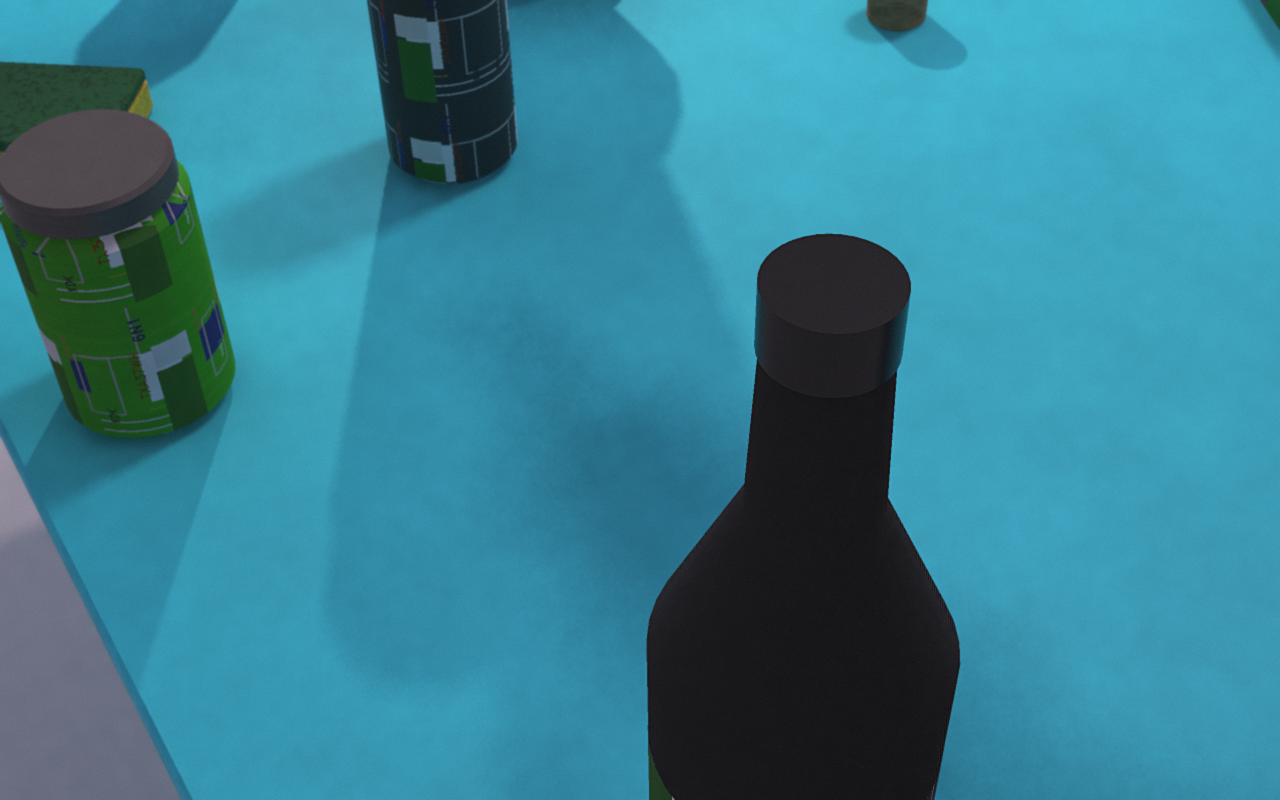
[request] I'd like the distance from the camera to the bottle at (x=808, y=569). Answer in a sentence.
[reply] I'd estimate 364 mm.
[request] farther from camera: the spot at pixel (x=1137, y=91) than the spot at pixel (x=605, y=601)? Yes or no?
[reply] yes
[request] Need depth of the spot at pixel (x=97, y=142) from the camera. Answer in a sentence.
[reply] The depth is 664 mm.
[request] Is the spot at pixel (x=625, y=108) more remote from the camera than the jar at (x=116, y=271)? Yes or no?
[reply] yes
